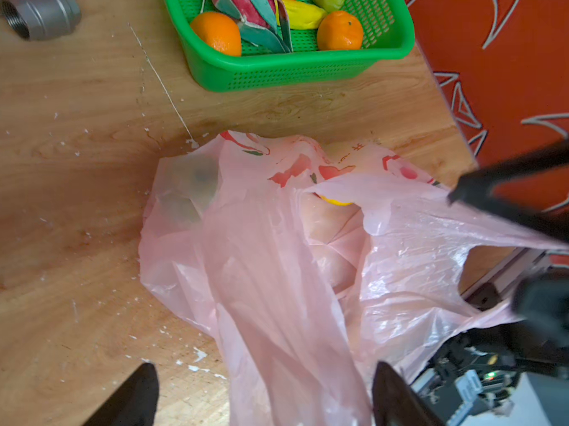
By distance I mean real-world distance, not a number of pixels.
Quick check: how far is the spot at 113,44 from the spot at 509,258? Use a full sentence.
The spot at 113,44 and the spot at 509,258 sit about 743 mm from each other.

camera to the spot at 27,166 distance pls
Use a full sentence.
From the viewpoint of this photo, the spot at 27,166 is 269 mm away.

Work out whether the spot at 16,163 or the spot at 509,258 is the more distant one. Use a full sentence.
Comparing the spot at 509,258 and the spot at 16,163, the more distant object is the spot at 509,258.

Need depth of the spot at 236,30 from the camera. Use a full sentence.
The camera sees the spot at 236,30 at a depth of 343 mm.

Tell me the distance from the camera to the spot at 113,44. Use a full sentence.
The camera sees the spot at 113,44 at a depth of 342 mm.

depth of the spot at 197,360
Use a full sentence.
Seen from the camera, the spot at 197,360 lies at a depth of 295 mm.

